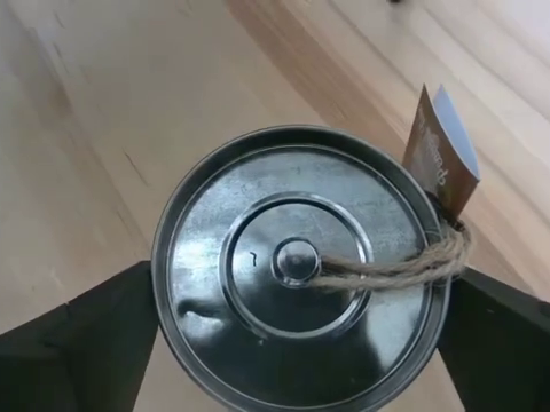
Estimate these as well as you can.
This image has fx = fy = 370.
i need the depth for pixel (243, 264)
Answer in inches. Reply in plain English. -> About 3.6in.
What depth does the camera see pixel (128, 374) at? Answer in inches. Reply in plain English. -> Approximately 3.2in.
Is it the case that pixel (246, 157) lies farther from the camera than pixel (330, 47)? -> nope
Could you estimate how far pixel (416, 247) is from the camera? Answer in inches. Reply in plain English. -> 3.6in.
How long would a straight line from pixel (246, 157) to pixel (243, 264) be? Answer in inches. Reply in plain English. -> Estimated: 1.1in.
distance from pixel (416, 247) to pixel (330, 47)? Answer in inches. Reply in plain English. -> Roughly 6.2in.
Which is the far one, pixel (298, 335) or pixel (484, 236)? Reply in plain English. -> Pixel (484, 236) sits farther back.
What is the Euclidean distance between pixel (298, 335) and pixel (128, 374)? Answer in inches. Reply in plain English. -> Best guess: 1.6in.
